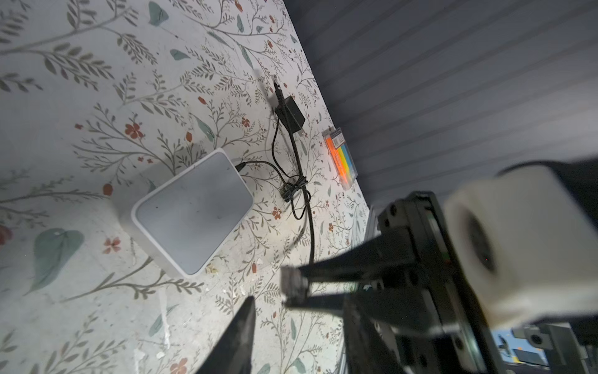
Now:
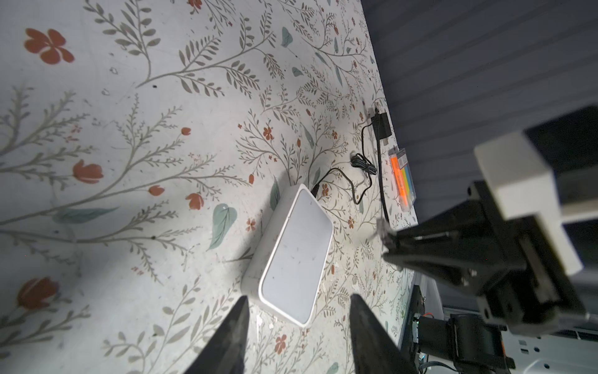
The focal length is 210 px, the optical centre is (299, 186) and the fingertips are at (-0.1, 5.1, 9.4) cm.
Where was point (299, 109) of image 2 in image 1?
[186, 98]
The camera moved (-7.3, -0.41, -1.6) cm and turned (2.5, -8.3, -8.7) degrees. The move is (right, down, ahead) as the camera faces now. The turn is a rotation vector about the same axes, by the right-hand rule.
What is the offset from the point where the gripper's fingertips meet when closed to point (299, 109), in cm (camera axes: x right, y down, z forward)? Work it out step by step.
Same point in image 1: (186, 98)
Lens distortion: small
Corrected for the turn = (186, 98) rotated by (-2.5, 8.3, 8.7) degrees = (237, 101)
Parallax in x = 237 − 299 = -62 px
Pixels from centre = 237 − 299 = -62 px
Depth = (focal length × move right − pixels from centre × move ahead) ÷ parallax = (210 × (-7.3) − (-62) × (-1.6)) ÷ (-62) = (-1533 − 99.2) ÷ (-62) = -1632.2 ÷ (-62) = 26.3 cm
Right of the camera ≈ 0.0 cm
Down from the camera ≈ -9.0 cm
From the fingertips = (right, down, depth) − fingertips = (0.0, -9.0, 26.3) − (-0.1, 5.1, 9.4) = (0.1, -14.1, 16.9) cm
Between the fingers? no
